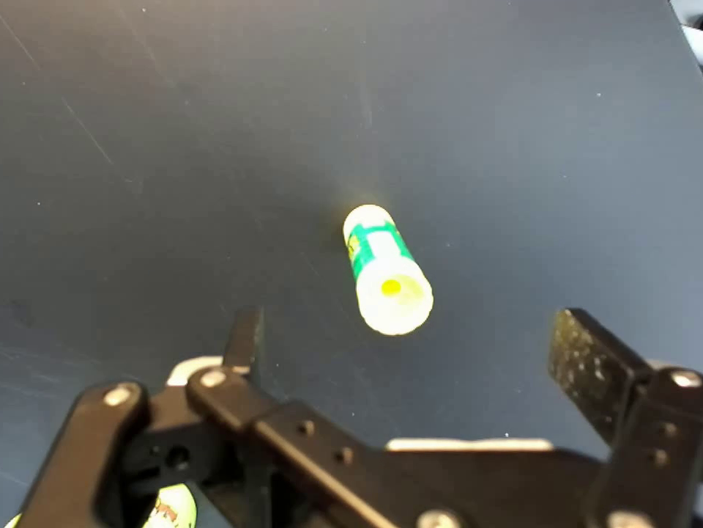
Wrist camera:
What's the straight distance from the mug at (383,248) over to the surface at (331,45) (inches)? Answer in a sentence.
I don't see a mug.
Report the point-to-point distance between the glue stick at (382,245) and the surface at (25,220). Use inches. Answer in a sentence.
The direct distance between the glue stick at (382,245) and the surface at (25,220) works out to 8.9 in.
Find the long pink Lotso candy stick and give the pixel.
No long pink Lotso candy stick in view, so I can't say.
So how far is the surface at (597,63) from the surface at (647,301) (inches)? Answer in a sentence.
The 3D distance between the surface at (597,63) and the surface at (647,301) comes to 6.1 in.
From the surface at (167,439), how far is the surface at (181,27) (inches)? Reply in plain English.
Straight-line distance, the surface at (167,439) to the surface at (181,27): 9.8 in.
